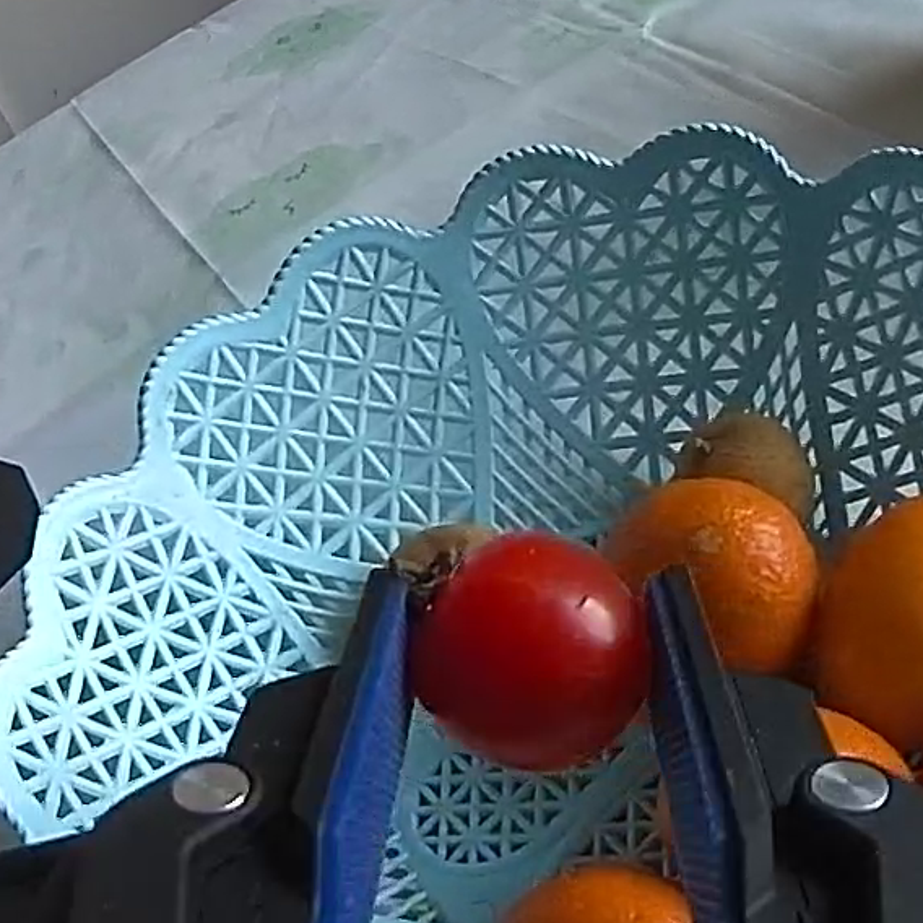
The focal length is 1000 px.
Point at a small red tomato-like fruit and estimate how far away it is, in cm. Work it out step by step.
Location: (533, 645)
Edge pixels: (446, 579), (623, 730)
Span in pixels = √((623 - 446)² + (730 - 579)²) = 233 px
Actual span ≈ 2.8 cm
Depth = focal length × actual span / span in pixels = 1000 × 2.8 / 233 = 12.0 cm
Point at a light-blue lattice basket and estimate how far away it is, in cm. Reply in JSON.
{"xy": [524, 359], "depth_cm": 21.9}
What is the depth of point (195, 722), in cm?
17.2
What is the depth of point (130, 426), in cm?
26.7
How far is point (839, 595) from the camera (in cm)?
15.5
